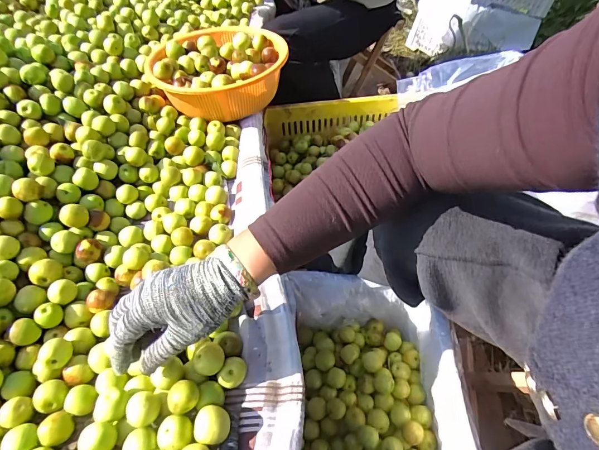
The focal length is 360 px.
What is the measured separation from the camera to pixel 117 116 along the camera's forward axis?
24.41 inches

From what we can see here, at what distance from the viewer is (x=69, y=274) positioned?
1.647 ft

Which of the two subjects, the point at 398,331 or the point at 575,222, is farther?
the point at 398,331

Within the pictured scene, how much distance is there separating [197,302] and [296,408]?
0.597 feet

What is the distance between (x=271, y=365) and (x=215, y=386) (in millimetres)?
69

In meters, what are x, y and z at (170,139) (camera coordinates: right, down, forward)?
(-0.229, -0.152, 0.632)

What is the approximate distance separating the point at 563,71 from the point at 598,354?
164 millimetres

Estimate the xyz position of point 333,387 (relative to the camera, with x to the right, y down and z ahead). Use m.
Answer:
(0.059, 0.283, 0.621)

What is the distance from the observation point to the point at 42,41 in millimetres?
679

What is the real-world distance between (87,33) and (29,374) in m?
0.67

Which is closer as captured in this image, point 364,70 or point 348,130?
point 348,130

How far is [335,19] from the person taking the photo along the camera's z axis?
0.91 m

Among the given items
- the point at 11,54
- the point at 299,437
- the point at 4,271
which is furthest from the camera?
the point at 11,54

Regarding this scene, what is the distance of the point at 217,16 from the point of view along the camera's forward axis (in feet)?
3.23

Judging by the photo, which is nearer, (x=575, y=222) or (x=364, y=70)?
(x=575, y=222)

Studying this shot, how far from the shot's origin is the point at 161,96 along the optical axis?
2.304 feet

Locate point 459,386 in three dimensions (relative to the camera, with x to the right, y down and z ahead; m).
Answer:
(0.233, 0.234, 0.516)

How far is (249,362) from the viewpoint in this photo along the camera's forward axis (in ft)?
1.37

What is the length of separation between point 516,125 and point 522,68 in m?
0.04

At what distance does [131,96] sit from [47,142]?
17.9 cm

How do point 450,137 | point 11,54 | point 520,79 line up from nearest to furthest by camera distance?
point 520,79
point 450,137
point 11,54

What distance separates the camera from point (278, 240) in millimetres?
323

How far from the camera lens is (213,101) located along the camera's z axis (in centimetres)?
62.2
